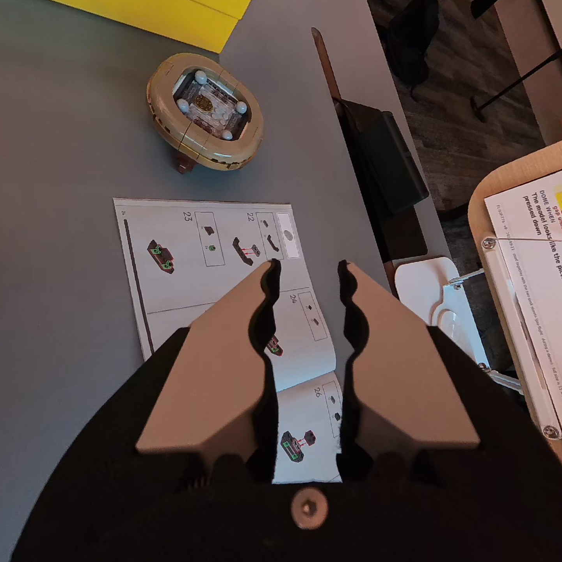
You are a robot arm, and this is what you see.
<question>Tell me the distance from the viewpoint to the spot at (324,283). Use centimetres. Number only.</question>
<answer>36.4</answer>
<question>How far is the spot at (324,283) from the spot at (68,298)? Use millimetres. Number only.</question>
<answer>236</answer>
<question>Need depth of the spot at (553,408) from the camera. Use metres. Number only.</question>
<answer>0.272</answer>
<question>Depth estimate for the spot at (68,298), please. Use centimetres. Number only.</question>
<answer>24.7</answer>
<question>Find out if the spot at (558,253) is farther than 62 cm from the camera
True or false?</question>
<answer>False</answer>
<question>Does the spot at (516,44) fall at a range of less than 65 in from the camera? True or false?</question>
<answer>False</answer>
